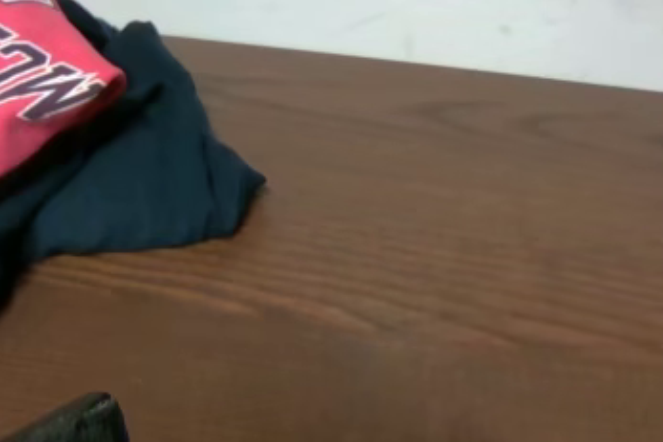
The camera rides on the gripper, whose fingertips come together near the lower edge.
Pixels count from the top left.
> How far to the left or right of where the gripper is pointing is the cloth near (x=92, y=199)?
left 18.2 cm
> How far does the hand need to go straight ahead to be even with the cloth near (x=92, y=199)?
23.7 cm
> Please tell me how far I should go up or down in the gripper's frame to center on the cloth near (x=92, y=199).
down 7.6 cm
